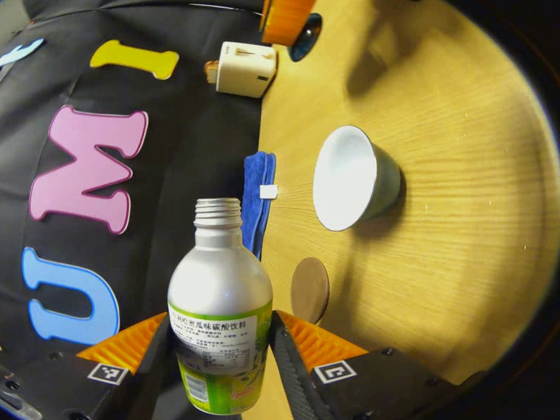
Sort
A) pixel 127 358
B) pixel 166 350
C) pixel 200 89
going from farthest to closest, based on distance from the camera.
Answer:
pixel 200 89
pixel 166 350
pixel 127 358

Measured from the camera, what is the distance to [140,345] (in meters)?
0.077

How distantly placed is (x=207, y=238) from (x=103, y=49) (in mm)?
905

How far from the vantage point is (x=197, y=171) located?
56.5cm

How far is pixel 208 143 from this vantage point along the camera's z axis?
0.592 meters

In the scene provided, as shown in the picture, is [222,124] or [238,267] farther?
[222,124]

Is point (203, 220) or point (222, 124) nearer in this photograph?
point (203, 220)

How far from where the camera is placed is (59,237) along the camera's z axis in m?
0.356

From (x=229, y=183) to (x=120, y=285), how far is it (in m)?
0.415

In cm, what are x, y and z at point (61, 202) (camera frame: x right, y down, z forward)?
(-51.9, -2.2, 36.7)

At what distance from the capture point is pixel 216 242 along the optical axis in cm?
10.7

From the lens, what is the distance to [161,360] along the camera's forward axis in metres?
0.078

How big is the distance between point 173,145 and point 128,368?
60.2cm

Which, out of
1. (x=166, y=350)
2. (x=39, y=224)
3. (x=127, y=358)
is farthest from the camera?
(x=39, y=224)

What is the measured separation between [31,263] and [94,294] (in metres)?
0.210

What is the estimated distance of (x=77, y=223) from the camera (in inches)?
15.18

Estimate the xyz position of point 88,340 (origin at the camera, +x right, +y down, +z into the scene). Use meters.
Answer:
(-0.460, 0.403, 0.343)

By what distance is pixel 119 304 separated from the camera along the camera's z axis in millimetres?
405

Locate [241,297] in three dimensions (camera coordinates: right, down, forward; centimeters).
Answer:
(-1.6, 4.7, 10.0)

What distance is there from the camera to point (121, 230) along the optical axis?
437mm

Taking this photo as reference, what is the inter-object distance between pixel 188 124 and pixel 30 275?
2.200ft

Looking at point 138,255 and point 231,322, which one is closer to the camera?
point 231,322

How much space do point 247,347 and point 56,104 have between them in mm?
829
